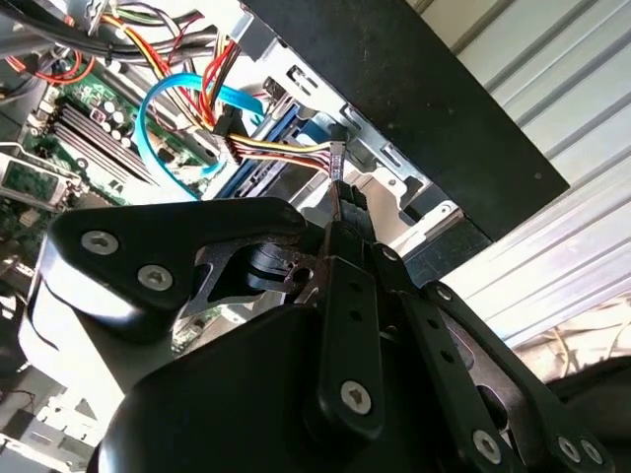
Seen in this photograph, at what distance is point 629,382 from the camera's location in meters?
0.615

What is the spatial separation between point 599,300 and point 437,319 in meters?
0.395

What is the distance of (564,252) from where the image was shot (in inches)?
14.45

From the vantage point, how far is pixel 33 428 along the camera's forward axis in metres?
0.335

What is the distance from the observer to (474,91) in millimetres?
134

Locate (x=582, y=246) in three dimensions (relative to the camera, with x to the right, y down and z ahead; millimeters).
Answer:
(251, 11, 361)

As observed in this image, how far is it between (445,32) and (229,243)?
0.856 ft

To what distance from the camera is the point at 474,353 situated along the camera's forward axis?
0.107 meters

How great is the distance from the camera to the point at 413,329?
0.295ft

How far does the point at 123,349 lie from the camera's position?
2.82 inches

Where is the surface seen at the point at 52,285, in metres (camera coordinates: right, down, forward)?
(-0.049, 0.009, 0.072)

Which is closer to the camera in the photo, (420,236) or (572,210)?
(420,236)

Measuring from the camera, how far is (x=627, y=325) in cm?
59.8

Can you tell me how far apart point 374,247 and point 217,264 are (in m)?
0.053

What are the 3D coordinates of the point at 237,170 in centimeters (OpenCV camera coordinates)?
(-3.7, -3.1, 18.9)

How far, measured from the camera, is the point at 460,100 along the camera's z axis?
136mm

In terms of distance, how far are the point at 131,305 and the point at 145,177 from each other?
0.303 meters

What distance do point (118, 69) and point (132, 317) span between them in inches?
11.72

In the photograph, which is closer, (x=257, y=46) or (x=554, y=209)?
(x=257, y=46)

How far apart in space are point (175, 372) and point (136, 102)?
12.25 inches

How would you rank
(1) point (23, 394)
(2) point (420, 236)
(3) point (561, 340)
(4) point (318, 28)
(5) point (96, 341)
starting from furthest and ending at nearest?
(3) point (561, 340), (1) point (23, 394), (2) point (420, 236), (4) point (318, 28), (5) point (96, 341)

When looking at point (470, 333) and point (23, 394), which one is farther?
point (23, 394)

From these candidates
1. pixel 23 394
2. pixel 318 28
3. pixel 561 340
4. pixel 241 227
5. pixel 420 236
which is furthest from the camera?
pixel 561 340
